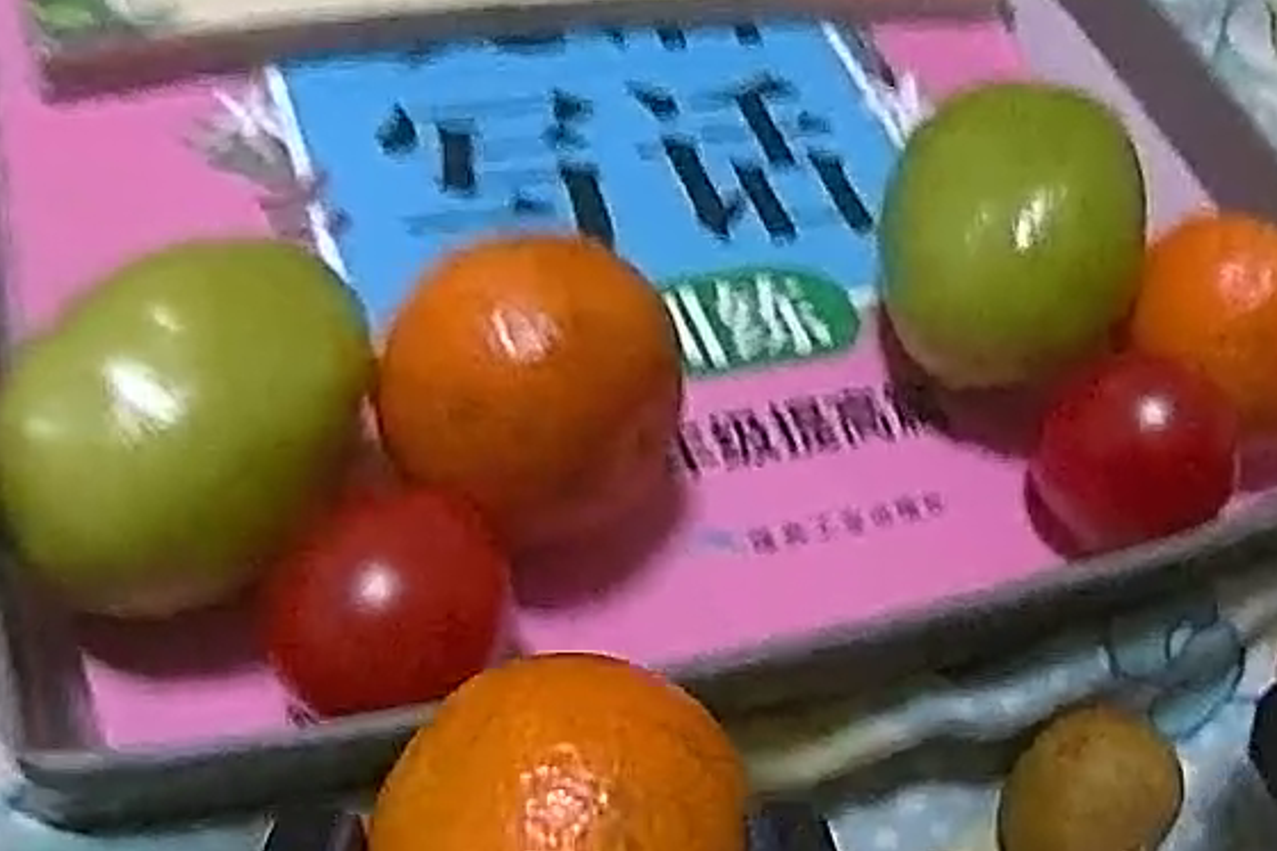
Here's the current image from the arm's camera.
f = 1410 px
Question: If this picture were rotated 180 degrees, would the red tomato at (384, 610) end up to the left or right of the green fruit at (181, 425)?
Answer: left

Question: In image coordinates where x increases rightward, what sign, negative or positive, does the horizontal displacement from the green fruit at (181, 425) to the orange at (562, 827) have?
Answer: positive

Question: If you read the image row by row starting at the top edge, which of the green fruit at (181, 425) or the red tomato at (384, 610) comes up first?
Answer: the green fruit

